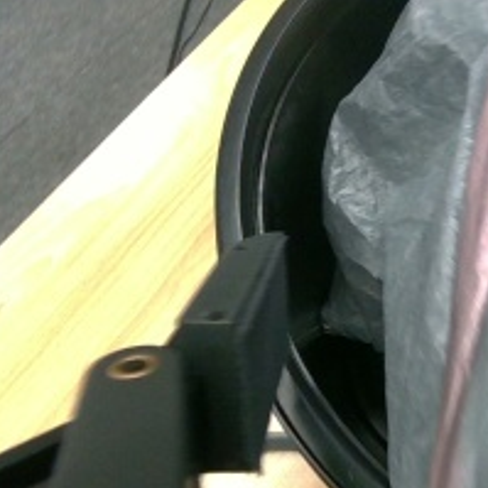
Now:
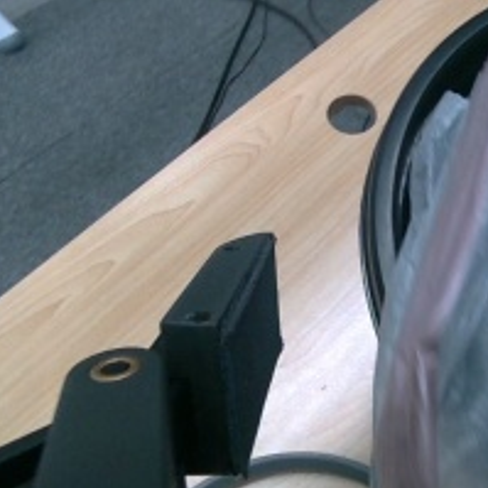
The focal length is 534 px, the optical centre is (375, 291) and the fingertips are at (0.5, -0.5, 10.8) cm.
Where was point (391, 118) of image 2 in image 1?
[234, 95]
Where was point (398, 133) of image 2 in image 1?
[245, 113]
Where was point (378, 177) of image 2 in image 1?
[225, 166]
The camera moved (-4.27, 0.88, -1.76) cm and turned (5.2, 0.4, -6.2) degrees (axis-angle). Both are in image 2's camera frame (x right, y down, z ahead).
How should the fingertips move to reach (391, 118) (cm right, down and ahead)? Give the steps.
In image 1: (234, 95)
Lens distortion: small
With the camera's turn undone = (234, 95) rotated by (-5.2, -0.4, 6.2) degrees = (253, 134)
Parallax in x = 253 - 391 = -138 px
Pixels from centre = 253 - 375 = -122 px
Depth = (focal length * move right - pixels from centre * move ahead) / parallax = (534 * (-4.27) - (-122) * (-1.76)) / (-138) = (-2280.18 - 214.72) / (-138) = -2494.9 / (-138) = 18.1 cm
Right of the camera = (x - centre x) * depth / focal length = (391 - 375) * 18.1 / 534 = 0.5 cm
Down from the camera = (y - centre y) * depth / focal length = (118 - 291) * 18.1 / 534 = -5.9 cm
Offset = (right, down, depth) - fingertips = (0.5, -5.9, 18.1) - (0.5, -0.5, 10.8) = (0.0, -5.4, 7.3) cm
Between the fingers? no
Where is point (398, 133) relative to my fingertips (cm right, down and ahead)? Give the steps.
In image 1: (245, 113)
Lens distortion: small
With the camera's turn undone = (245, 113) rotated by (-5.2, -0.4, 6.2) degrees = (261, 152)
Parallax in x = 261 - 398 = -137 px
Pixels from centre = 261 - 375 = -114 px
Depth = (focal length * move right - pixels from centre * move ahead) / parallax = (534 * (-4.27) - (-114) * (-1.76)) / (-137) = (-2280.18 - 200.64) / (-137) = -2480.82 / (-137) = 18.1 cm
Right of the camera = (x - centre x) * depth / focal length = (398 - 375) * 18.1 / 534 = 0.8 cm
Down from the camera = (y - centre y) * depth / focal length = (133 - 291) * 18.1 / 534 = -5.4 cm
Offset = (right, down, depth) - fingertips = (0.8, -5.4, 18.1) - (0.5, -0.5, 10.8) = (0.3, -4.9, 7.3) cm
Between the fingers? no
